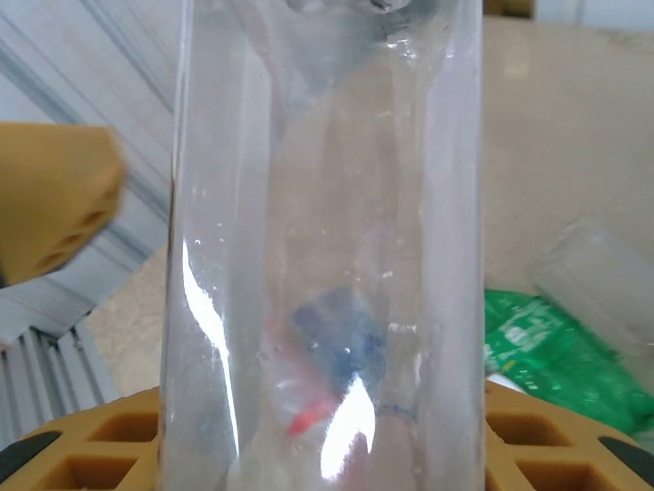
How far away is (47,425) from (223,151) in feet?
0.179

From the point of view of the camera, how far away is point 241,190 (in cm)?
6.2

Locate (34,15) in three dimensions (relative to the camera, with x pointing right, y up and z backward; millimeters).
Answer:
(-310, 242, -426)

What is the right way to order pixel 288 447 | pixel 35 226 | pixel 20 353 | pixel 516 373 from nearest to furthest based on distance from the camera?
pixel 288 447, pixel 35 226, pixel 516 373, pixel 20 353

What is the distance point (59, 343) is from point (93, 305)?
7.4 centimetres

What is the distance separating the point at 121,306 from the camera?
53.3 centimetres

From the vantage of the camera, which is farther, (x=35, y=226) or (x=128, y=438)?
(x=35, y=226)

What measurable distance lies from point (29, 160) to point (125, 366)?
16.22 inches

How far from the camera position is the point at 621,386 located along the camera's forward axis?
24.3cm

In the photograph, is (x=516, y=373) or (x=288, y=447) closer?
(x=288, y=447)

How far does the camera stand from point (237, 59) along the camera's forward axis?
0.209ft

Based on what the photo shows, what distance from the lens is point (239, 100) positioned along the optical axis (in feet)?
0.208

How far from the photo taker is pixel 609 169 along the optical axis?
381 mm

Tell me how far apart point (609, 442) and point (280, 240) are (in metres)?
0.059

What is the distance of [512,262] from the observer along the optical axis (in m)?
0.366

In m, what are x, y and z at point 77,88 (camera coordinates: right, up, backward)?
(-0.297, 0.186, -0.480)

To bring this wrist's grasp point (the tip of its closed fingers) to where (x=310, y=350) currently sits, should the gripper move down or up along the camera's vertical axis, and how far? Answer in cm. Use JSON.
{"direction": "up", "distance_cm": 1.9}

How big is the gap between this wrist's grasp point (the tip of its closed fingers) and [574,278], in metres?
0.259

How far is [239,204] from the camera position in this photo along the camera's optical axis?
2.40 inches

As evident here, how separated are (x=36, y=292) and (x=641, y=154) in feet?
2.429

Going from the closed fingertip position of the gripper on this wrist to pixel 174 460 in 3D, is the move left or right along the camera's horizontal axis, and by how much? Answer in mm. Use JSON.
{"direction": "left", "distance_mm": 21}

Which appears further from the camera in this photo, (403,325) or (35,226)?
(35,226)

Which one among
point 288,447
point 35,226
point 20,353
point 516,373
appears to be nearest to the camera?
point 288,447

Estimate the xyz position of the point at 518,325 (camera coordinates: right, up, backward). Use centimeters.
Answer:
(14.3, -6.1, -29.6)

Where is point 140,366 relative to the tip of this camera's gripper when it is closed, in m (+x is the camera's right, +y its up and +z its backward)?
(-0.214, -0.109, -0.369)

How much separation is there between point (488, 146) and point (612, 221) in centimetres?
14.9

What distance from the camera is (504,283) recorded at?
35.7cm
